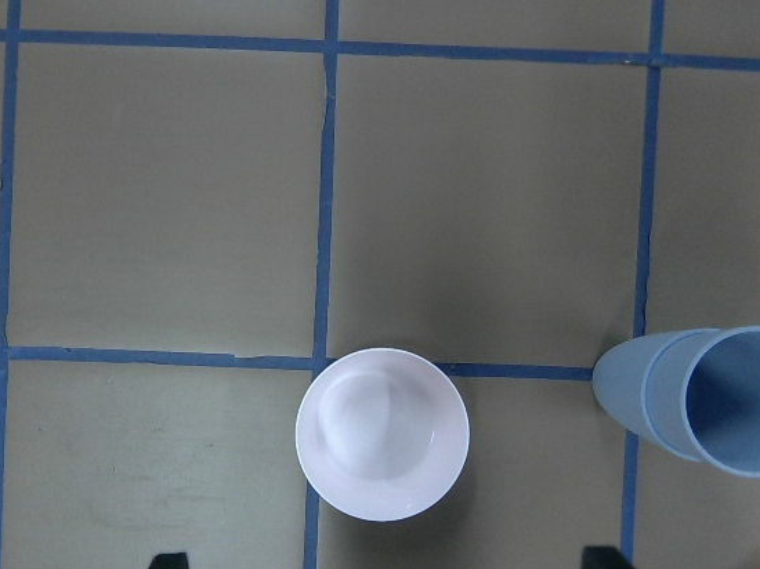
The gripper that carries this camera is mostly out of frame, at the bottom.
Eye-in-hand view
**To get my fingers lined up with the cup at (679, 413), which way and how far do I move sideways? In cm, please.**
17.3 centimetres right.

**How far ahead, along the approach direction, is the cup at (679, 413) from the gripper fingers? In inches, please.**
7.3 inches.

